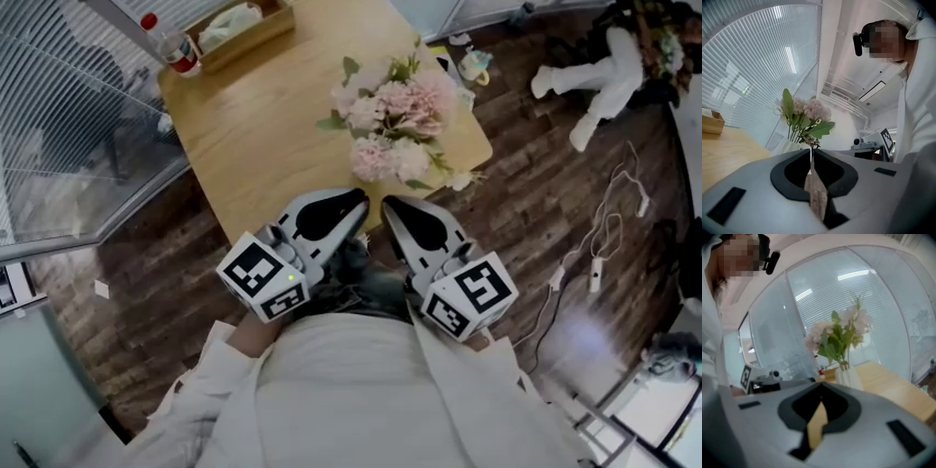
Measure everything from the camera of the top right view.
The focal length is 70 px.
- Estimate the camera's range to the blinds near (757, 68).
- Approximately 32.9 cm.
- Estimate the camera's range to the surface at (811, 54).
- Approximately 94.3 cm.
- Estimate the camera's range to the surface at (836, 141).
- Approximately 337.9 cm.
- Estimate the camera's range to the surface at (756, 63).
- Approximately 30.4 cm.
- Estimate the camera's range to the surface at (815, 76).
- Approximately 162.5 cm.
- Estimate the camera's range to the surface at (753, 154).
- Approximately 24.1 cm.
